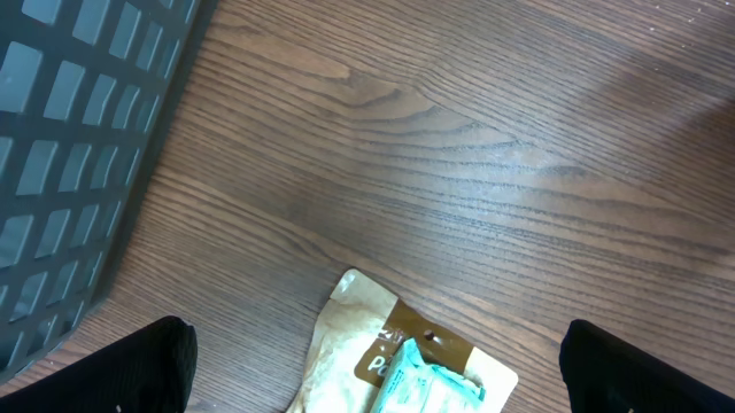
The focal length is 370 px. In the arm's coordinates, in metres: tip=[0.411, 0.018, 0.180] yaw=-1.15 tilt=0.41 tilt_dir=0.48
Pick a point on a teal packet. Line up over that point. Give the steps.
Teal packet: pixel (425, 389)
Spot straight below the gripper: (375, 242)
Gap right in the picture ≈ 0.034 m
Gap up in the picture ≈ -0.094 m
Picture right, in the arm's axes = (cos(yaw), sin(yaw)) = (cos(-1.15), sin(-1.15)) = (0.408, -0.913)
Picture up, in the arm's axes = (-sin(yaw), cos(yaw)) = (0.913, 0.408)
Move = gap right · picture right + gap up · picture up = 0.034 · (0.408, -0.913) + (-0.094) · (0.913, 0.408) = (-0.072, -0.069) m
New position = tip + move = (0.411, 0.018) + (-0.072, -0.069) = (0.339, -0.051) m
Distance to move = √((-0.072)² + (-0.069)²) = 0.100 m
Already lined up (within 0.02 m)? 0.100 ≥ 0.02, so no
